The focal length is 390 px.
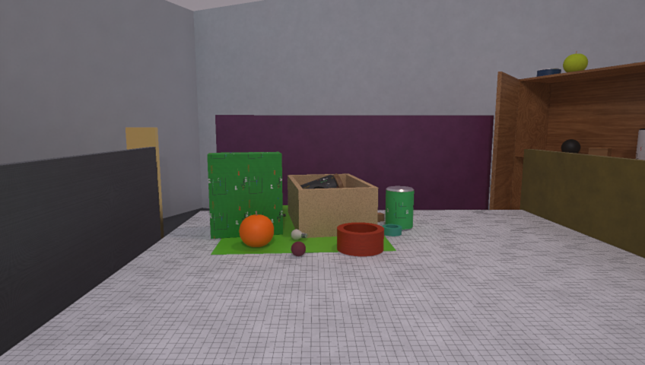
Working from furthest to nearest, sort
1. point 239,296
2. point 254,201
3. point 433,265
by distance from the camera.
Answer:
1. point 254,201
2. point 433,265
3. point 239,296

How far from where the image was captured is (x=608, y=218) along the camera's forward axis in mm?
903

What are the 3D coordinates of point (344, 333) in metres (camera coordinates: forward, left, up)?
(0.510, -0.029, -0.200)

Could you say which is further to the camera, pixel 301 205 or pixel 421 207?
pixel 421 207

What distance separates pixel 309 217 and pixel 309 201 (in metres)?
0.04

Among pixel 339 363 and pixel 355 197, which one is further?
pixel 355 197

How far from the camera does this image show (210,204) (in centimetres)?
92.6

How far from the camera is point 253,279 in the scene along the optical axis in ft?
2.27

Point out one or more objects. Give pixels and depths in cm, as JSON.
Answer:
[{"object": "box", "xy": [243, 190], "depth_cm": 93.9}, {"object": "ball", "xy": [298, 249], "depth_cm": 79.9}]

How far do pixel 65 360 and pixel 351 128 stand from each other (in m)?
1.22

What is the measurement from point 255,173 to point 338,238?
10.46 inches

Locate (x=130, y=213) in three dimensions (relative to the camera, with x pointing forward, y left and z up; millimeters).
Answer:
(1069, 533, -86)

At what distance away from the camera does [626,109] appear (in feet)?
4.59

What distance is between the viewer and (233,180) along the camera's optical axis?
0.93m

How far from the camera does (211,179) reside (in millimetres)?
919

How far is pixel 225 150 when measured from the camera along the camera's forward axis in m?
1.52

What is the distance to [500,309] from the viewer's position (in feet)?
1.89

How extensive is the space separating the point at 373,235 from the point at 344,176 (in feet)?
1.49
